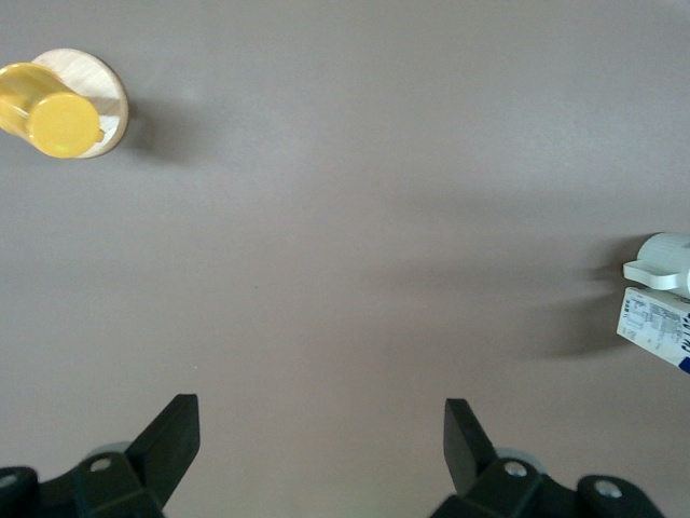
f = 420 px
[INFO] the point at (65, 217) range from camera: 22.4 in
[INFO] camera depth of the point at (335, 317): 23.7 in
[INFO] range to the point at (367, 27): 20.5 in
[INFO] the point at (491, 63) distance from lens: 20.9 in
